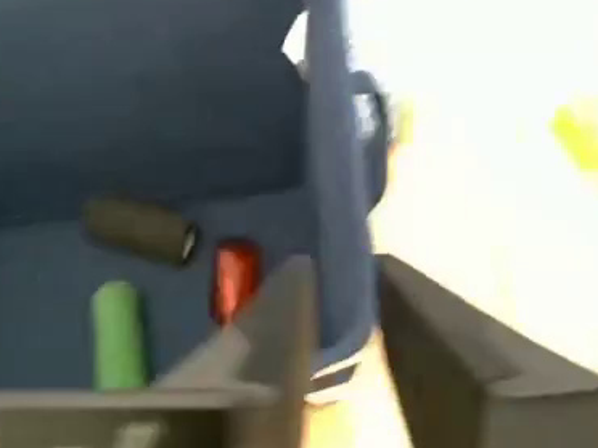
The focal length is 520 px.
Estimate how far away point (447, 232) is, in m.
0.470
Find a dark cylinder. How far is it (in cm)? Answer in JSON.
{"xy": [140, 228], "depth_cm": 45.6}
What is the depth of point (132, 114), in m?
0.410
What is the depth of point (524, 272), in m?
0.442
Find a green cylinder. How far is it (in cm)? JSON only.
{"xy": [114, 301], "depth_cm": 42.3}
